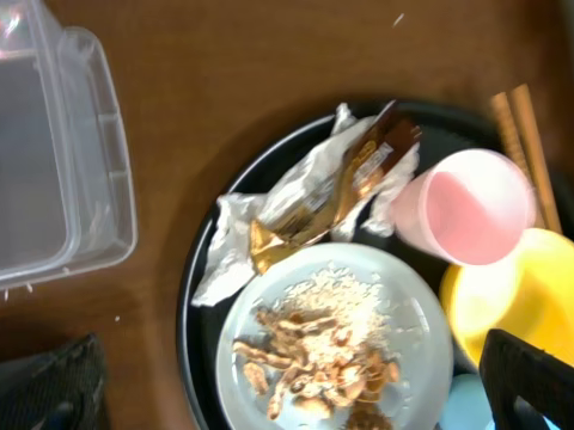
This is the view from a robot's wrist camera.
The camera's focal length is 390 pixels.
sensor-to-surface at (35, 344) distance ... 30.4 centimeters.
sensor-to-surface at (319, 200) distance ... 30.4 centimeters.
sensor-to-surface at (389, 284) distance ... 32.0 centimeters.
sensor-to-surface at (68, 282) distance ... 30.9 centimeters.
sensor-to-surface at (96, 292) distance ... 31.1 centimeters.
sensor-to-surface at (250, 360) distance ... 30.8 centimeters.
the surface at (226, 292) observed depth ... 29.9 centimeters.
